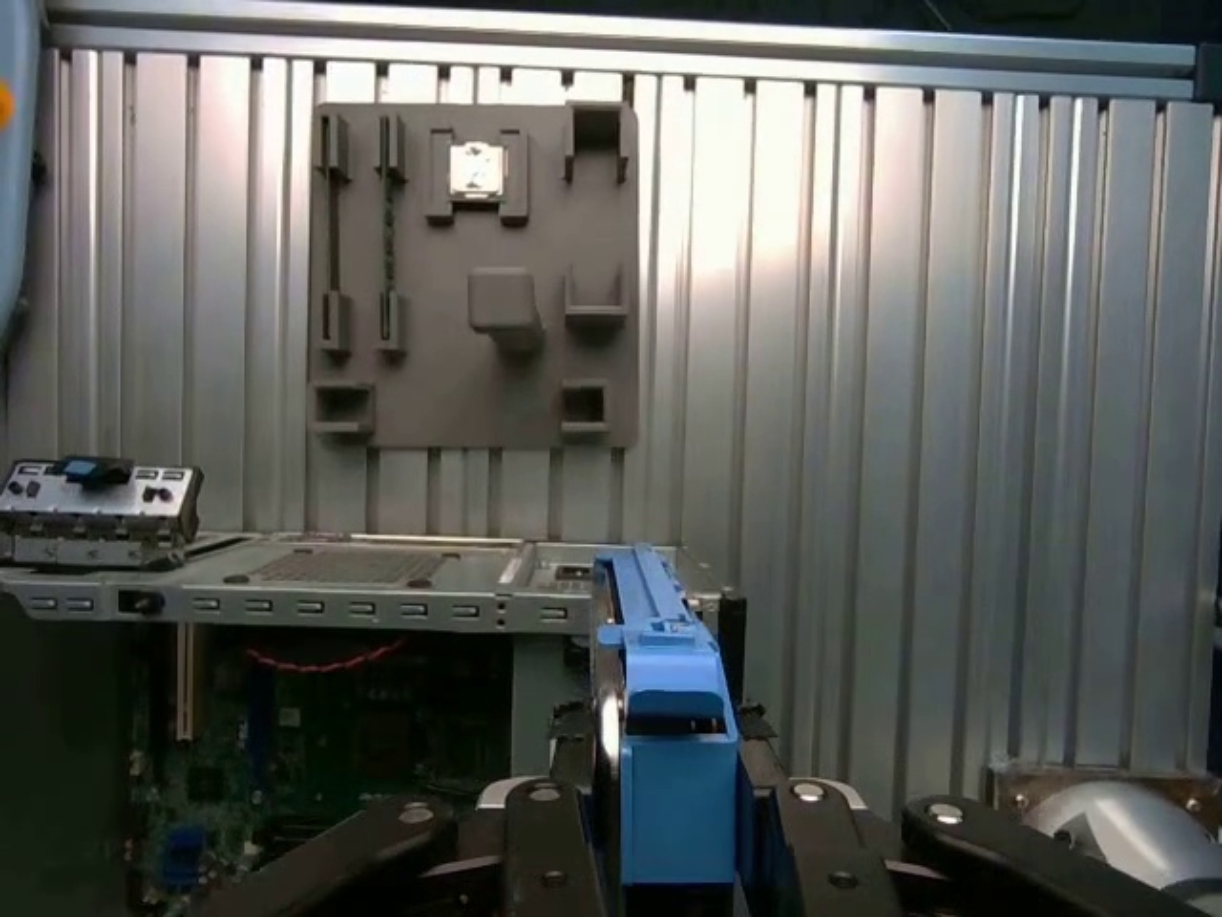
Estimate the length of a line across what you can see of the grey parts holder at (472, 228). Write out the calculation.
True size: about 21.4 cm
Opposite edges: (474, 106), (474, 446)
Size in pixels = 446 - 106 = 340 px
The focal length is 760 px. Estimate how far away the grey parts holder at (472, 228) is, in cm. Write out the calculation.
Distance = focal length * true size / size in pixels = 760 * 21.4 / 340 = 47.8 cm
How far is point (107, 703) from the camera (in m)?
0.451
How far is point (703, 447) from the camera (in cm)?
49.6
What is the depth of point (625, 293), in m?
0.454
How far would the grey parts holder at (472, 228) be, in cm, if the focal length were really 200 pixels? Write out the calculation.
Distance = focal length * true size / size in pixels = 200 * 21.4 / 340 = 12.6 cm
